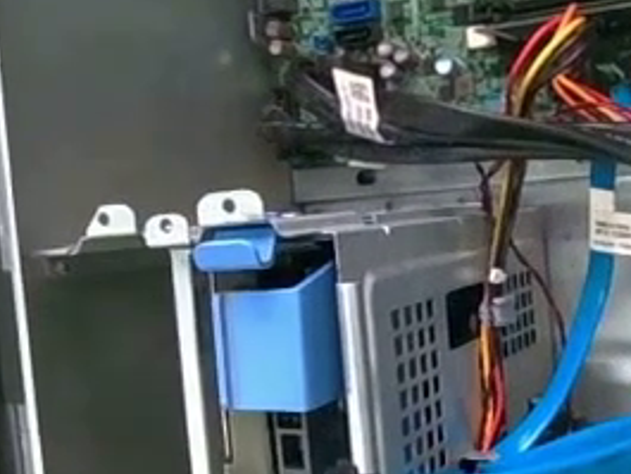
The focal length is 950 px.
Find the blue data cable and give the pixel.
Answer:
[567,472]

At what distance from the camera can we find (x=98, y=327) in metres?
0.26

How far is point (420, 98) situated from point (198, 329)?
3.44 inches

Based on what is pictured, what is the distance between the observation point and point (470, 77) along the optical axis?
12.64 inches

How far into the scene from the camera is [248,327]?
0.677ft

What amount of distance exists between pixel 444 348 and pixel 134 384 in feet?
0.30

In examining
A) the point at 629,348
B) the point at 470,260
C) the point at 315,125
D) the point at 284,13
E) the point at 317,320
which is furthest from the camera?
the point at 284,13

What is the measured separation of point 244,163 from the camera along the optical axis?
338 millimetres

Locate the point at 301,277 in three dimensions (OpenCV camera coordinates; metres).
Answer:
(-0.003, 0.009, 0.211)

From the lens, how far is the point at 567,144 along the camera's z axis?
0.795ft

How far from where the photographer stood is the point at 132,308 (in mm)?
280

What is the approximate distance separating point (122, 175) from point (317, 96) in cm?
6.1

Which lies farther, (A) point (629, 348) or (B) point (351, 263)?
(A) point (629, 348)

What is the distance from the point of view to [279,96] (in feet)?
1.17

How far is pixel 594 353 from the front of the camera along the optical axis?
0.32 meters

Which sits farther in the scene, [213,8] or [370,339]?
[213,8]

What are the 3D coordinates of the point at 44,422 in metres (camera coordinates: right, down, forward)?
(-0.065, 0.045, 0.231)

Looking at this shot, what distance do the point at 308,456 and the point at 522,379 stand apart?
4.12 inches
